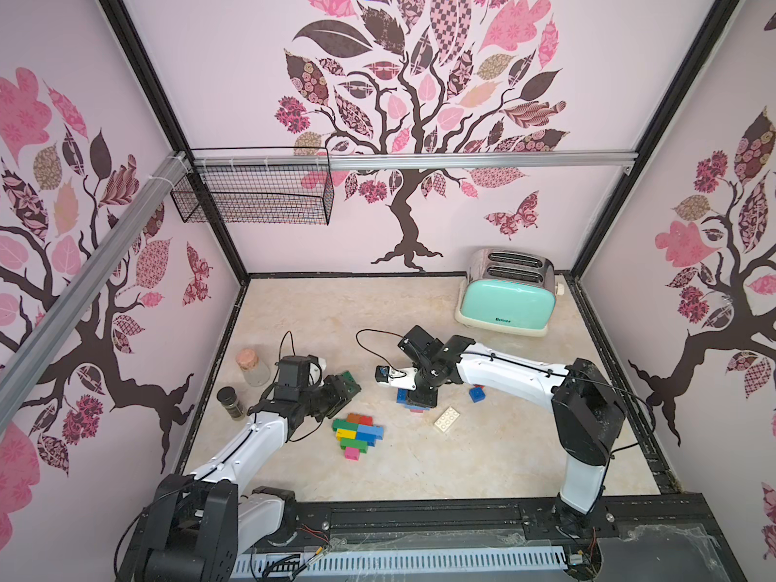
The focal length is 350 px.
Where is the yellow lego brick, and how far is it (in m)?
(340, 434), 0.852 m
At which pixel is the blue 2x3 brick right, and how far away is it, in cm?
(370, 439), 85.0 cm
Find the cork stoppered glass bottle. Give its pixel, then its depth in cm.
(255, 371), 91.7 cm
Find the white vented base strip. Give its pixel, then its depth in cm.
(320, 563), 70.8 cm
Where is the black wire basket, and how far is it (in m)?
(251, 186), 0.968 m
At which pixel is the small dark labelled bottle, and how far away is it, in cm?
(226, 395), 83.8 cm
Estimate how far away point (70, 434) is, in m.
0.608
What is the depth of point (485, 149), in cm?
95.4
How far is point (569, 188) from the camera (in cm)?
105.6
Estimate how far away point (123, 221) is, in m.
0.709
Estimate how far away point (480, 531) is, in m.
0.745
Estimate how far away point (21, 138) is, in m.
0.528
